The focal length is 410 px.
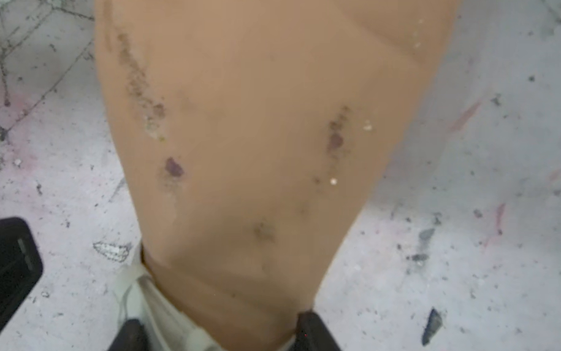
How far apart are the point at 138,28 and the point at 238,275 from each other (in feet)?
0.193

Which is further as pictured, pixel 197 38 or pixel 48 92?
pixel 48 92

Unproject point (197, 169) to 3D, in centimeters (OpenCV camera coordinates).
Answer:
(-1.9, -0.2, 9.3)

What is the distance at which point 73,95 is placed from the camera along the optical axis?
13.7 centimetres

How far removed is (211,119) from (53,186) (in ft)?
0.304

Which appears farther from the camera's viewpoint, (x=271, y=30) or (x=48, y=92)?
(x=48, y=92)

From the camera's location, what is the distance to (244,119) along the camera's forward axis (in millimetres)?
92

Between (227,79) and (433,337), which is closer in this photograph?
(227,79)

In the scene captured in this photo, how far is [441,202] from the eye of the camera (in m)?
0.140

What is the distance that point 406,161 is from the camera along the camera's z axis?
0.137 metres

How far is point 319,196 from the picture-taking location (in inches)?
3.88

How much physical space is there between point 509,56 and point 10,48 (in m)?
0.163

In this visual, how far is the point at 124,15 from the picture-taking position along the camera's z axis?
9.0 cm

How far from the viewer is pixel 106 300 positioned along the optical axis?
162 mm

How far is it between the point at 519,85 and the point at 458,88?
0.051ft

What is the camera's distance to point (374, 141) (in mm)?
99

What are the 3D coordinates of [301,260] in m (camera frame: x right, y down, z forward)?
(0.004, 0.018, 0.102)

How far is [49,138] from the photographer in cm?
14.3

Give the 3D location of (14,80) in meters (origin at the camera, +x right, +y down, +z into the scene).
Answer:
(-0.099, -0.032, 0.137)

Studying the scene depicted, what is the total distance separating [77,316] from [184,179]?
0.354 feet

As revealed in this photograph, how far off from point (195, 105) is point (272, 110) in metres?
0.018
